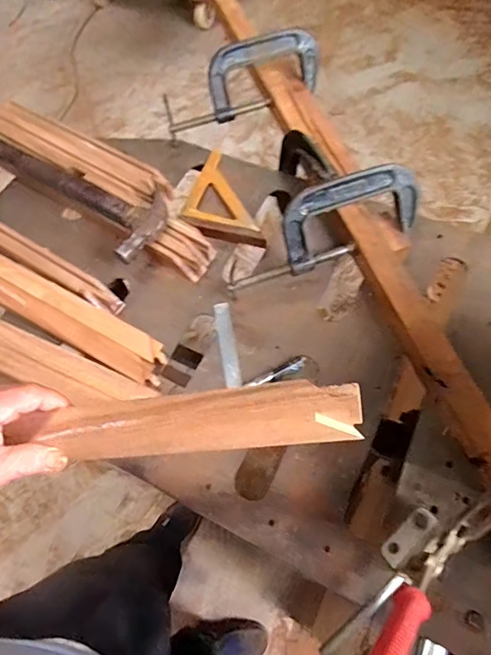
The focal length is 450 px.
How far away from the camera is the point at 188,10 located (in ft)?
6.997

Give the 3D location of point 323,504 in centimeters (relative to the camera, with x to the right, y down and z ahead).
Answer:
(8.7, 19.7, 49.5)

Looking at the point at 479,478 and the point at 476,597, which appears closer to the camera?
the point at 476,597

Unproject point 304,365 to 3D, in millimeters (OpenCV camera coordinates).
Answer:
(75, 48, 567)

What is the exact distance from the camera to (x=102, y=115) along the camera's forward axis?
6.339 ft

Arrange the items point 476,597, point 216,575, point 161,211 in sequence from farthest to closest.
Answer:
point 216,575
point 161,211
point 476,597

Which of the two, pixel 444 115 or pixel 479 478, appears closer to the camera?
pixel 479 478

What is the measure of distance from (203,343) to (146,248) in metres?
0.175

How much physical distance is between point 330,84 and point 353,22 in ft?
1.698

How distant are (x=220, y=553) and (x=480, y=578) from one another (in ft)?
2.990

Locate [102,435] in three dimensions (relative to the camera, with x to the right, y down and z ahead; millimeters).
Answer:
(-112, 84, 347)

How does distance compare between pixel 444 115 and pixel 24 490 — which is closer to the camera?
pixel 24 490

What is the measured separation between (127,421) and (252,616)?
1.073 meters

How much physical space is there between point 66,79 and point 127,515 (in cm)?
194.7

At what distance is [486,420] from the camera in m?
0.475

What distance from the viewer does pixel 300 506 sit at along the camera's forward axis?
496 mm

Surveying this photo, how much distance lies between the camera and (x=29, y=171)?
2.264ft

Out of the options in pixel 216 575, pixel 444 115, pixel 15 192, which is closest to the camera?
pixel 15 192

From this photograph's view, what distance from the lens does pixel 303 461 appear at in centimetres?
51.8

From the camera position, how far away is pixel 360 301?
1.989 feet

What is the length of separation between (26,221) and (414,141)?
168.0 cm

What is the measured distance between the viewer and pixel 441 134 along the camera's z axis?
6.144 ft

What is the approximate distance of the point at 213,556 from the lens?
1219mm
